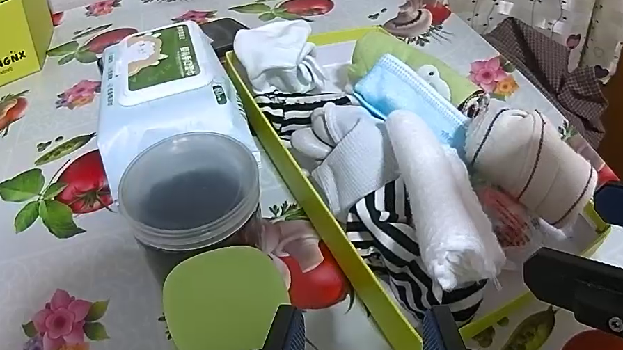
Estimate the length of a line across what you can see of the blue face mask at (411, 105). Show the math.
Real size ≈ 7.7 cm
Edges: (367, 71), (462, 146)
Size in pixels = √((462 - 367)² + (146 - 71)²) = 121 px
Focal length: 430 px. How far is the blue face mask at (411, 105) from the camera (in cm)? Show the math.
Distance from the camera = focal length × real size / size in pixels = 430 × 7.7 / 121 = 27.4 cm
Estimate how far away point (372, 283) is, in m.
0.202
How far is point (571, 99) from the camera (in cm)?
61.1
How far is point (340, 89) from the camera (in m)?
0.364
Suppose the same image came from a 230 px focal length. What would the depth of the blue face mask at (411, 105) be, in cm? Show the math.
Distance from the camera = focal length × real size / size in pixels = 230 × 7.7 / 121 = 14.6 cm
